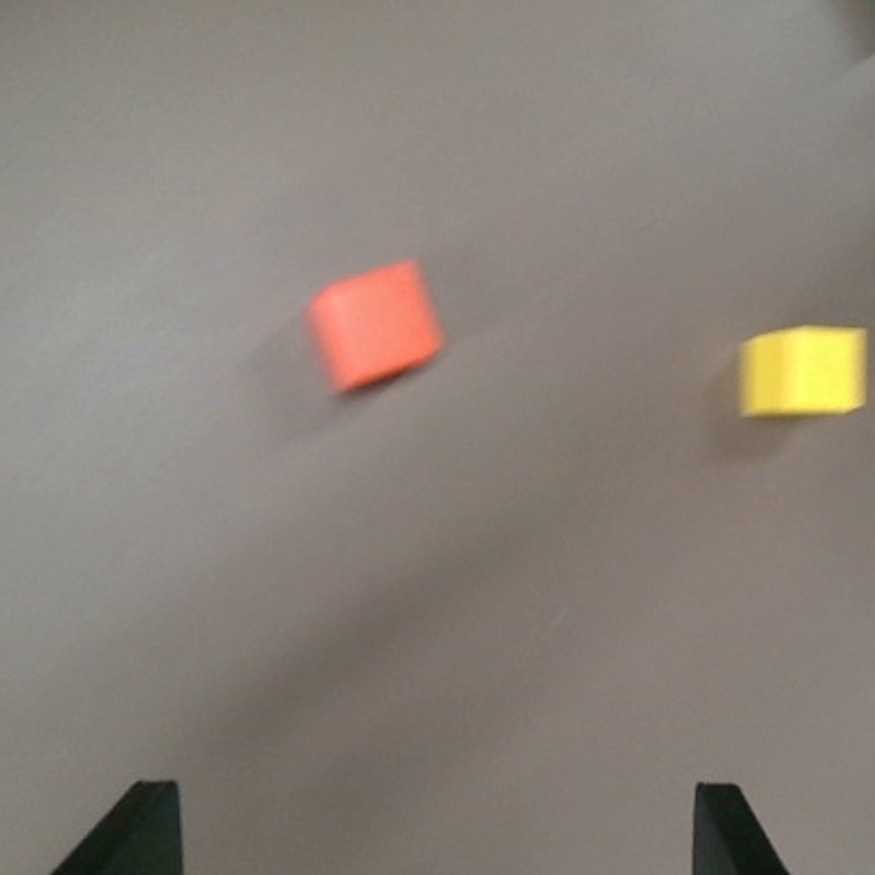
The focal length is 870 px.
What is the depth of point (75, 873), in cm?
11.8
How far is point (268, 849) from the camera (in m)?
0.482
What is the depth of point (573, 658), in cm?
53.6
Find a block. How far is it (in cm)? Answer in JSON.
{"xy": [371, 321], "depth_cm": 44.7}
